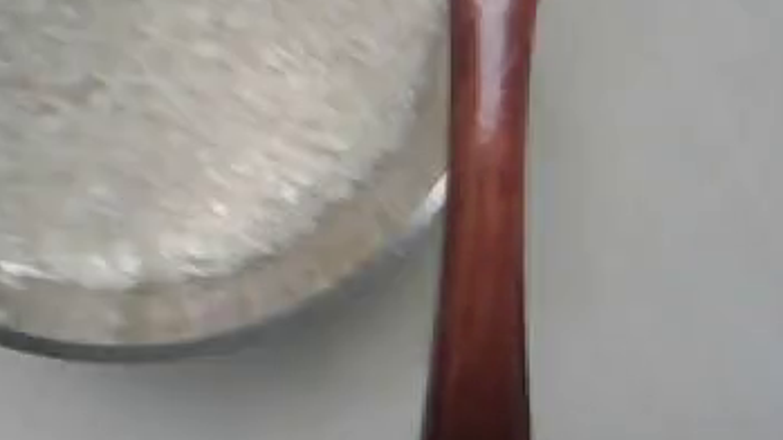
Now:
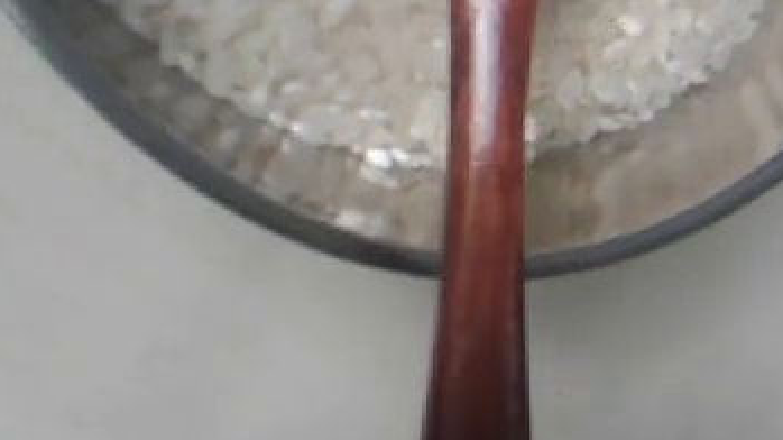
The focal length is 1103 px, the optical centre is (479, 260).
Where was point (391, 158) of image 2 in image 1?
[25, 276]
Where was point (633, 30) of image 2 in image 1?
[219, 208]
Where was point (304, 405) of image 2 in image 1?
out of view
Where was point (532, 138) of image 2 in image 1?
[136, 272]
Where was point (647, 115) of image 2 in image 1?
[228, 266]
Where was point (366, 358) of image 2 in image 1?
[18, 429]
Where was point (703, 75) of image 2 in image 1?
[271, 243]
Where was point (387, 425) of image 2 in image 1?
out of view
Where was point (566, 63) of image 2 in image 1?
[167, 225]
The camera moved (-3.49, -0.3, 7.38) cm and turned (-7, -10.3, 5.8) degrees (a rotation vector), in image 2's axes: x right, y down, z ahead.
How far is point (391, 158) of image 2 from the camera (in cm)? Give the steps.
In image 1: (25, 276)
Lens distortion: small
With the camera's turn undone = (25, 276) rotated by (7, 10.3, -5.8) degrees = (239, 177)
Shift in x = 239 - 391 = -152 px
Pixels from centre = 239 - 479 = -240 px
Depth = (focal length * move right - pixels from centre * move ahead) / shift = (1103 * (-3.49) - (-240) * 7.38) / (-152) = (-3849.47 - (-1771.2)) / (-152) = -2078.27 / (-152) = 13.7 cm
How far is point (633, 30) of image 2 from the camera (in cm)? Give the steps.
In image 1: (219, 208)
Lens distortion: small
With the camera's turn undone = (219, 208) rotated by (7, 10.3, -5.8) degrees = (409, 91)
Shift in x = 409 - 633 = -224 px
Pixels from centre = 409 - 479 = -70 px
Depth = (focal length * move right - pixels from centre * move ahead) / shift = (1103 * (-3.49) - (-70) * 7.38) / (-224) = (-3849.47 - (-516.6)) / (-224) = -3332.87 / (-224) = 14.9 cm
